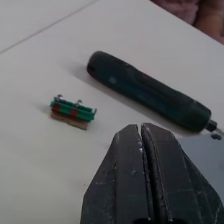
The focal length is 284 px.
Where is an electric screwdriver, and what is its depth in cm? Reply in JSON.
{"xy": [150, 91], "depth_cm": 35.3}
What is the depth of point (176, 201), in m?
0.061
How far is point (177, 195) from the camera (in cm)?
6.2
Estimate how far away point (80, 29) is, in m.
0.443
